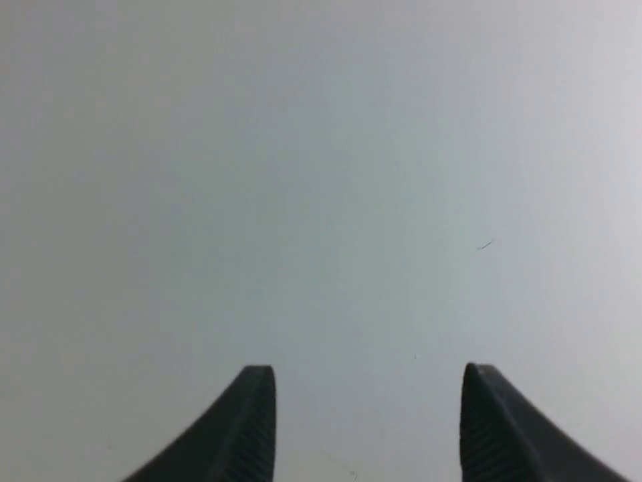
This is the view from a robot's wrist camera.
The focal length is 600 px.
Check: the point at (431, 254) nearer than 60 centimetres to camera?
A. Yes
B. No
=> A. Yes
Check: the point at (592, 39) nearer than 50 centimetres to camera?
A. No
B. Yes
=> B. Yes
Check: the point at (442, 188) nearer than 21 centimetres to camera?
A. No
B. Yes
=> A. No
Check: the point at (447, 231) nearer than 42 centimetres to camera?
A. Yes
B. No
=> A. Yes
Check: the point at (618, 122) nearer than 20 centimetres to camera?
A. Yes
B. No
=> B. No
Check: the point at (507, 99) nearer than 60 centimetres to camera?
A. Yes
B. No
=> A. Yes
